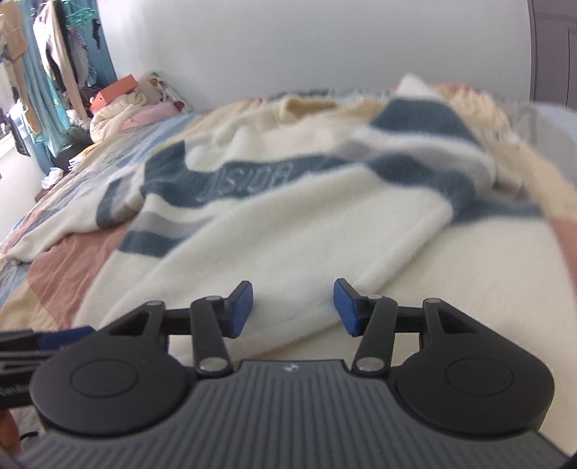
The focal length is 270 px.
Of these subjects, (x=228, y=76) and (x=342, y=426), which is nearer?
(x=342, y=426)

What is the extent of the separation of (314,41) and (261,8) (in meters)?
0.380

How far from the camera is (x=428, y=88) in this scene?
317 millimetres

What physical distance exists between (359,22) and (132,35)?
1664mm

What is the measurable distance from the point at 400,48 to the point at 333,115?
3.866 feet

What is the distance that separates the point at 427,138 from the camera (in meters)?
0.243

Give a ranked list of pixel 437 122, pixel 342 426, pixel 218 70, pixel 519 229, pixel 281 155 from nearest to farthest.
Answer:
1. pixel 342 426
2. pixel 519 229
3. pixel 437 122
4. pixel 281 155
5. pixel 218 70

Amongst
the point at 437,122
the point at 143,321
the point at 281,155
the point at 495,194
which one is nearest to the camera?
the point at 143,321

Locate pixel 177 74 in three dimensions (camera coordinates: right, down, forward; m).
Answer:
(-0.819, -1.055, 1.607)

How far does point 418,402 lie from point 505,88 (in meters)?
1.779

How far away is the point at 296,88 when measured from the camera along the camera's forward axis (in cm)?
149.8

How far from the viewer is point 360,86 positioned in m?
1.383

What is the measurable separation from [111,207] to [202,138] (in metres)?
0.211

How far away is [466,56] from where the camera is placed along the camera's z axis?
1.042 m

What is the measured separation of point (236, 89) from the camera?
159.9 centimetres

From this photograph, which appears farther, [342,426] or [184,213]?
[184,213]

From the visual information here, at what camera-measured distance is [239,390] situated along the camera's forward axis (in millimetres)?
47

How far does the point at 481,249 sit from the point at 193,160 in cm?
41.3

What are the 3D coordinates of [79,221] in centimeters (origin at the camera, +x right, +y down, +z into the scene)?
(-35.6, 0.1, 34.9)

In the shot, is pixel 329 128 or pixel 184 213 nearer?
pixel 184 213

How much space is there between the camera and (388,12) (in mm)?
1040

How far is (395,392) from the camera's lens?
0.046 meters

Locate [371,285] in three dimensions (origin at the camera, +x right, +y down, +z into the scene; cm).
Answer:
(4.9, 4.0, 15.8)
